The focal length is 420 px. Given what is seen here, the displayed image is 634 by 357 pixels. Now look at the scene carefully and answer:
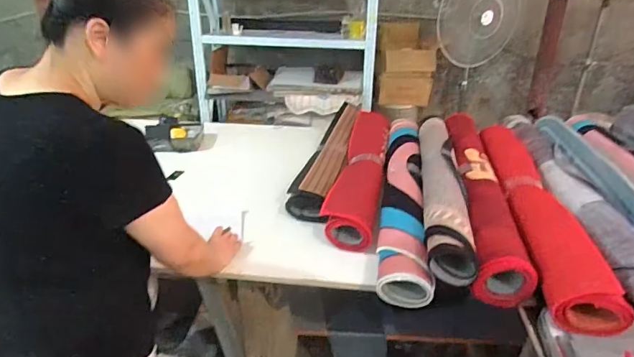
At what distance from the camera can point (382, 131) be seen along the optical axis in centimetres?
185.5

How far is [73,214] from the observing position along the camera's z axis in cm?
76.7

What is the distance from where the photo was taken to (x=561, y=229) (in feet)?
3.379

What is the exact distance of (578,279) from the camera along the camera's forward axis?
85.9 cm

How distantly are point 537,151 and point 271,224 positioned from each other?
1157mm

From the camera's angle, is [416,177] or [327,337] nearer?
[416,177]

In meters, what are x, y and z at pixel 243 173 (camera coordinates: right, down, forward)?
(-0.297, -0.020, 1.717)

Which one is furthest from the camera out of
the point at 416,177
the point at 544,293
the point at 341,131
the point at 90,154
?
the point at 341,131

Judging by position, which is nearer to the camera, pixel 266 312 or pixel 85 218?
pixel 85 218

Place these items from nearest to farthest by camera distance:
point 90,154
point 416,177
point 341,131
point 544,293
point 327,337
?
point 90,154, point 544,293, point 416,177, point 327,337, point 341,131

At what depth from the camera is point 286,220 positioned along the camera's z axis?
132.4 centimetres

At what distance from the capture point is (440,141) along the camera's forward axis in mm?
1555

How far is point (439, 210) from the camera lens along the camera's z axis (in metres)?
1.044

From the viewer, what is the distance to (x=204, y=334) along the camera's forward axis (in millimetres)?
1590

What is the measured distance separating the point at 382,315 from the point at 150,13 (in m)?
1.386

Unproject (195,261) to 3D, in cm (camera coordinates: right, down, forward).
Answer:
(-24.9, 17.1, 86.7)

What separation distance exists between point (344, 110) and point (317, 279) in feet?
3.597

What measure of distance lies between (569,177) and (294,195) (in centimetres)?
95.2

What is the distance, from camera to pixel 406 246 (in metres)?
1.027

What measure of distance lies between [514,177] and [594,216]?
0.282m

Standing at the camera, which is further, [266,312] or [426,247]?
[266,312]

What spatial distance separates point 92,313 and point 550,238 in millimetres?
1011

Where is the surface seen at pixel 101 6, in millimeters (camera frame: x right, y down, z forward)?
(-333, -266, 660)
